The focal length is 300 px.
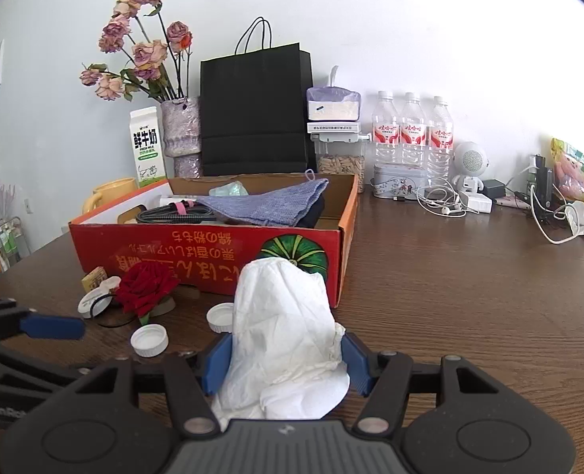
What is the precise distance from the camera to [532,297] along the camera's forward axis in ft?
0.75

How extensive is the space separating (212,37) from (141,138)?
1.107ft

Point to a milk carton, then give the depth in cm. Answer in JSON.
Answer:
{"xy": [146, 146], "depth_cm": 63.7}

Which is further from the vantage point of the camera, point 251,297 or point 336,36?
point 336,36

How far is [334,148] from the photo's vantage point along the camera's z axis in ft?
1.90

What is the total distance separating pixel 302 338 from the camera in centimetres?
13.2

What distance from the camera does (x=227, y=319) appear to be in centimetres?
21.9

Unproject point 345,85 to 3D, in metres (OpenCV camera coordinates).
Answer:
(0.125, -0.358, 0.619)

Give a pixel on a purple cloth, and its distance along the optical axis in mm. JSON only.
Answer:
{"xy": [271, 205], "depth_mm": 313}

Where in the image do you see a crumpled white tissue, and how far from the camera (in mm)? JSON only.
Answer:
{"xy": [283, 332], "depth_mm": 130}

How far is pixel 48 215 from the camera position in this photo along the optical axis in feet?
3.70

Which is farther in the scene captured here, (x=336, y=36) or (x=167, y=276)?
(x=336, y=36)

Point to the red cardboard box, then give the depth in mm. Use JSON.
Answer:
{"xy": [208, 245], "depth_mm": 242}

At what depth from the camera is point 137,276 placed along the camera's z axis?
0.23 meters

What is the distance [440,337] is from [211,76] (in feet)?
2.21

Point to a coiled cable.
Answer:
(176, 213)

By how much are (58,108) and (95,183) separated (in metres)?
0.42

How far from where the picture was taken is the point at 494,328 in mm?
197

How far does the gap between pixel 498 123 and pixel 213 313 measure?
0.72 meters

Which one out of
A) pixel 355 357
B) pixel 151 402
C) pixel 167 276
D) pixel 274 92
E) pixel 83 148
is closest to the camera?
pixel 355 357

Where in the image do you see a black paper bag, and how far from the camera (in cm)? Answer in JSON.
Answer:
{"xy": [255, 110], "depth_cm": 59.8}

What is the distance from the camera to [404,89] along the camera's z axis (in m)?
0.58

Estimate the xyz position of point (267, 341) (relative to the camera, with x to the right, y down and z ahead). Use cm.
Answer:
(-1.1, 4.6, 12.6)
